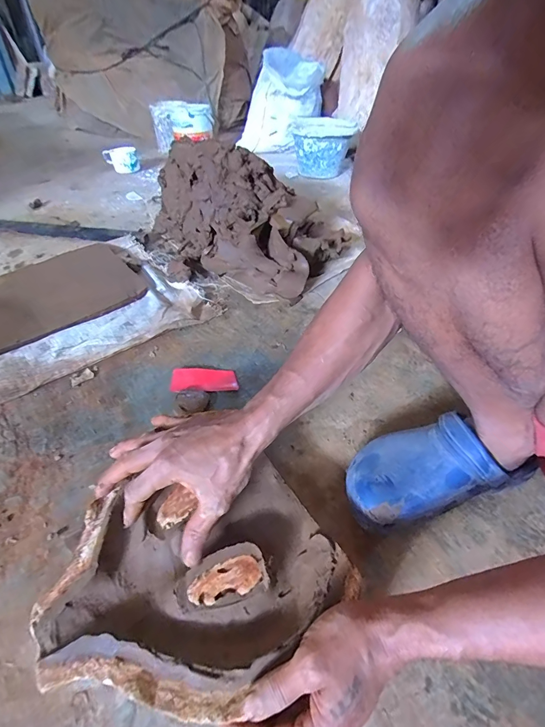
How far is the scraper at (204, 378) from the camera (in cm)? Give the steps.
Opposite edges: (171, 380), (237, 379)
Actual span ~ 10.9 cm
Apparent span = sqrt((237 - 171)**2 + (380 - 379)**2) = 66 px
Focal length ~ 360 px
Distance from the camera = focal length * actual span / apparent span = 360 * 10.9 / 66 = 59.5 cm
